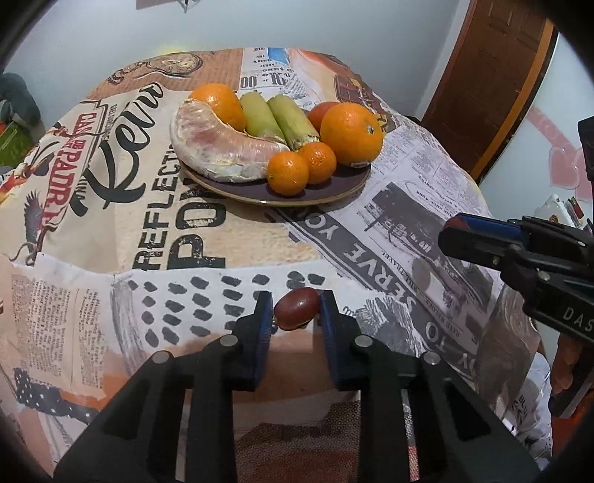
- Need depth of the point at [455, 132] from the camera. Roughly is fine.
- Close to 1.49 m.
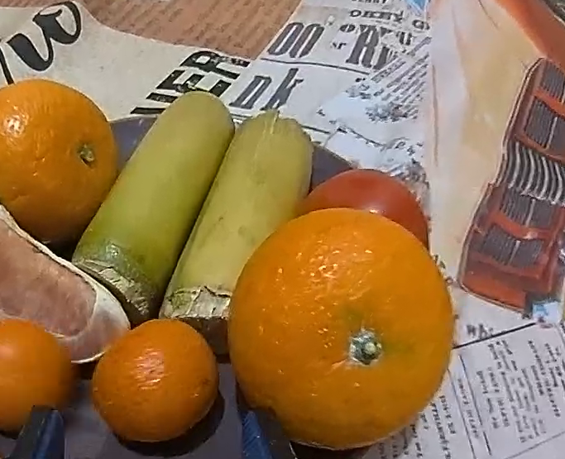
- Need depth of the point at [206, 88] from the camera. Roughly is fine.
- Close to 0.31 m.
